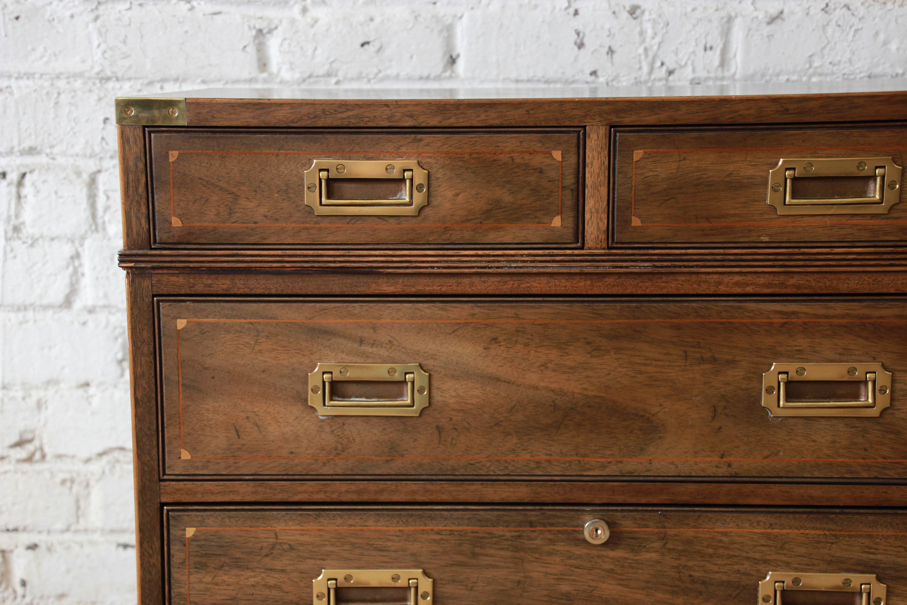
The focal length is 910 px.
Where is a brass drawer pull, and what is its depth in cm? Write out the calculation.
Position in the image: (836, 169)
Opposite edges: (768, 187), (900, 184)
Span in pixels = √((900 - 768)² + (187 - 184)²) = 132 px
Real span ≈ 9.9 cm
Depth = focal length × real span / span in pixels = 910 × 9.9 / 132 = 68.2 cm
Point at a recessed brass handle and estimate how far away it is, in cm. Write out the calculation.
Position in the image: (824, 384)
Opposite edges: (762, 390), (891, 389)
Span in pixels = √((891 - 762)² + (390 - 389)²) = 129 px
Real span ≈ 10.0 cm
Depth = focal length × real span / span in pixels = 910 × 10.0 / 129 = 70.5 cm
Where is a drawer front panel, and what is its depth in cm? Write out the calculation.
Position in the image: (454, 191)
Opposite edges: (153, 188), (578, 188)
Span in pixels = 578 - 153 = 425 px
Real span ≈ 32.5 cm
Depth = focal length × real span / span in pixels = 910 × 32.5 / 425 = 69.6 cm
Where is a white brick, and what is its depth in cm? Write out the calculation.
Position in the image: (365, 44)
Opposite edges: (276, 44), (452, 41)
Span in pixels = √((452 - 276)² + (44 - 41)²) = 176 px
Real span ≈ 19.9 cm
Depth = focal length × real span / span in pixels = 910 × 19.9 / 176 = 102.9 cm
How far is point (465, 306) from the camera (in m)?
0.712
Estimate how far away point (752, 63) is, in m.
1.026
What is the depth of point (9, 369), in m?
1.063
